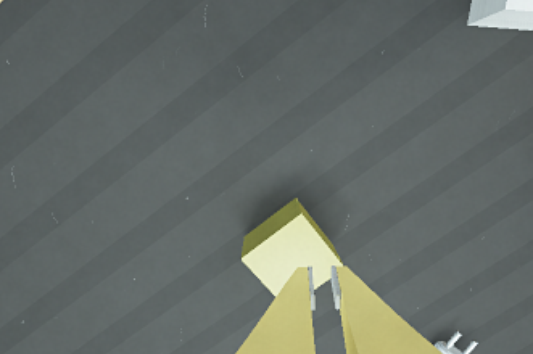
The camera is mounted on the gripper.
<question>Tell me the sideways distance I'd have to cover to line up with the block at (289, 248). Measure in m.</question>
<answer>0.014 m left</answer>
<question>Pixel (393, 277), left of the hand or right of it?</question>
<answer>right</answer>
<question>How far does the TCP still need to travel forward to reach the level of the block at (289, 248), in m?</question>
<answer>0.063 m</answer>
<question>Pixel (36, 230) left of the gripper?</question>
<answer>yes</answer>
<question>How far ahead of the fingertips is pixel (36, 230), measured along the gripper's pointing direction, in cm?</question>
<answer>8.7 cm</answer>
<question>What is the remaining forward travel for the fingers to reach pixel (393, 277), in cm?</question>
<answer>9.8 cm</answer>
